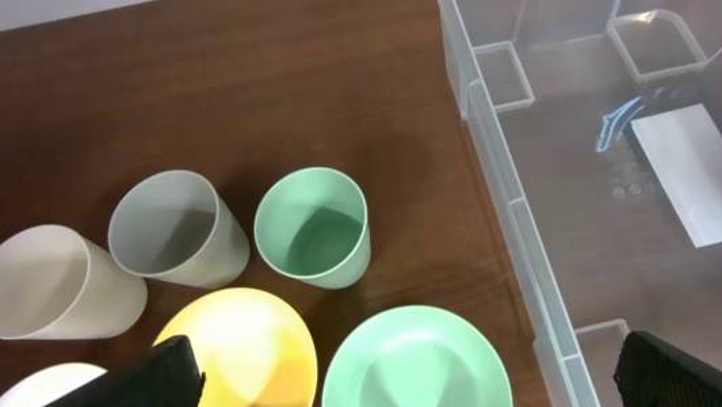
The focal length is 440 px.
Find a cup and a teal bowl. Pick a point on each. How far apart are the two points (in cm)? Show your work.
Cup: at (310, 216), depth ≈ 35.2 cm
Teal bowl: at (416, 381), depth ≈ 32.3 cm
Gap in the image plane ≈ 14.7 cm
Depth gap = 35.2 - 32.3 = 2.9 cm
Distance = √(gap in the image plane² + depth gap²) = √(14.7² + 2.9²) = 15.0 cm
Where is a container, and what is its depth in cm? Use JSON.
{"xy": [648, 67], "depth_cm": 42.3}
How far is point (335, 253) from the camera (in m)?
0.37
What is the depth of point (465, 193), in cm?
38.5
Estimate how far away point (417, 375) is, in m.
0.32
